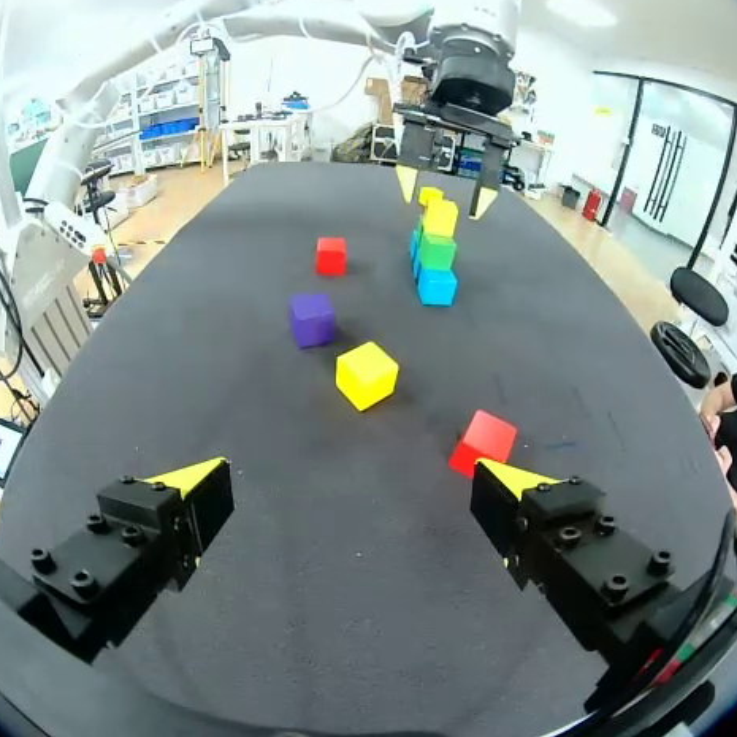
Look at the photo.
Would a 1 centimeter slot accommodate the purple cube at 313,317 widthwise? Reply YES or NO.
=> NO
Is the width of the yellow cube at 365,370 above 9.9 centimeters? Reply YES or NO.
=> NO
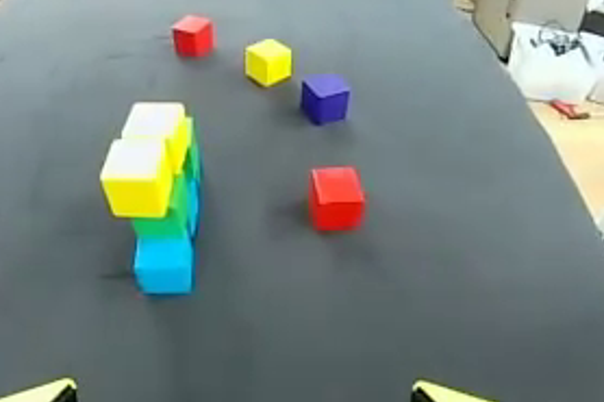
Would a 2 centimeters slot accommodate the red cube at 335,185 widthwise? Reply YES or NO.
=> NO
